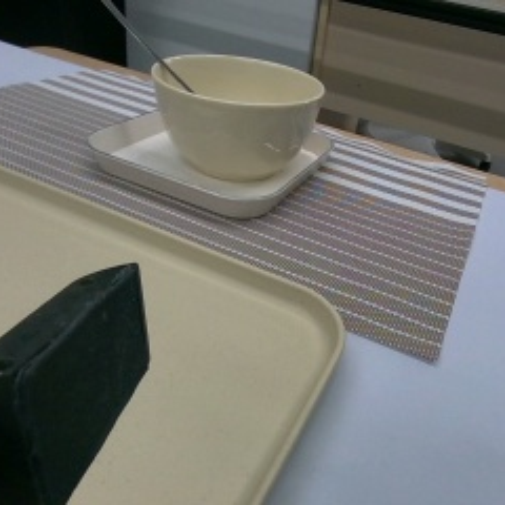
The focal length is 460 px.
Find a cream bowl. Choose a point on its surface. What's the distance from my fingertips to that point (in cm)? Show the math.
Where the fingertips would meet: at (350, 279), depth: about 11.2 cm
Cream bowl: at (238, 123), depth: about 28.3 cm
Forward = object depth - fingertip depth = 28.3 - 11.2 = 17.1 cm
Right of the fingertips: about -5.6 cm
Down from the fingertips: about -8.7 cm
Total distance = sqrt(forward^2 + right^2 + down^2) = sqrt(17.1^2 + (-5.6)^2 + (-8.7)^2) = 20.0 cm
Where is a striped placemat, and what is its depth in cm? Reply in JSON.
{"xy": [367, 236], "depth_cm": 30.1}
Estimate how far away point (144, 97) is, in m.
0.462
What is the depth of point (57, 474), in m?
0.064
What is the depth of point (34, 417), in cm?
5.8
